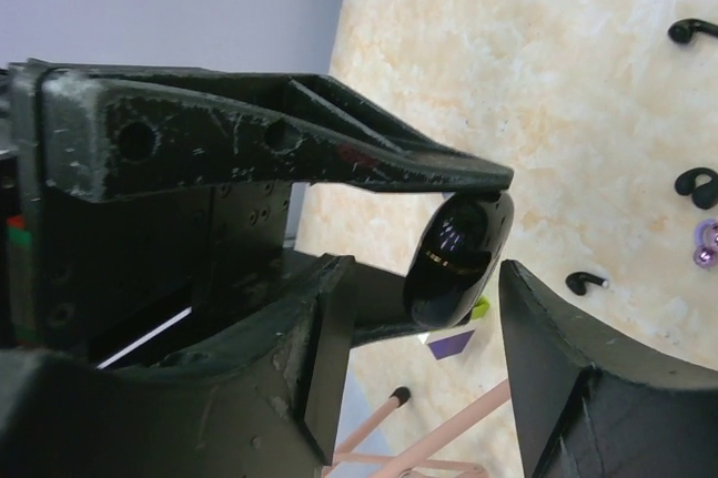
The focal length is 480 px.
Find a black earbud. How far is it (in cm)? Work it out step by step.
Location: (705, 194)
Edge pixels: (691, 199), (712, 169)
Apparent size = sqrt((712 - 691)**2 + (199 - 169)**2) = 37 px
Physical size ~ 2.1 cm
Distance = focal length * physical size / apparent size = 480 * 2.1 / 37 = 27.2 cm
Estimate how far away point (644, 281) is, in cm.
32.5
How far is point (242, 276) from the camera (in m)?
0.167
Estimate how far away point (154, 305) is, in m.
0.134
